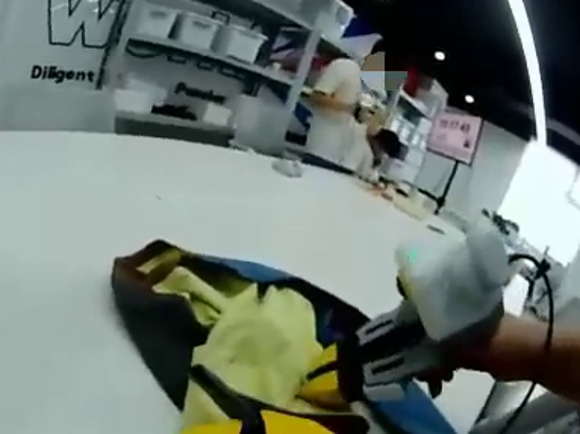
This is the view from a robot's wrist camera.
the person at pixel (336, 99) → the garment at pixel (229, 341) length	1.68 meters
range to the person at pixel (336, 99)	1.71 meters
the surface at (358, 126) to the surface at (482, 111) dist	4.67 meters
farther from lens, the garment at pixel (229, 341) or the surface at (90, 64)	the surface at (90, 64)
Euclidean distance the surface at (261, 11) to the surface at (361, 254)	2.57 meters
